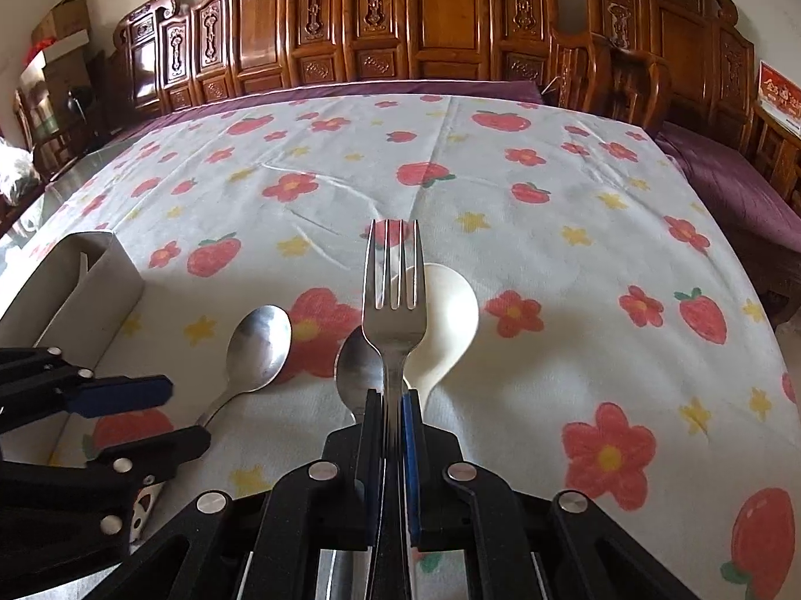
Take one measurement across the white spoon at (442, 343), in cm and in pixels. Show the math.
Actual size ~ 6.2 cm
Edge pixels: (433, 390), (456, 272)
Size in the image = sqrt((456 - 433)**2 + (390 - 272)**2) = 120 px
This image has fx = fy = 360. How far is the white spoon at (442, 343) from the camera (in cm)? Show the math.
Depth = focal length * actual size / size in the image = 360 * 6.2 / 120 = 18.6 cm
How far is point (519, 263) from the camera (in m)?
0.229
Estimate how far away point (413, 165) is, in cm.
32.9
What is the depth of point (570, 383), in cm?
17.0
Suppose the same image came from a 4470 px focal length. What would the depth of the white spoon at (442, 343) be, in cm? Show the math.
Depth = focal length * actual size / size in the image = 4470 * 6.2 / 120 = 230.9 cm
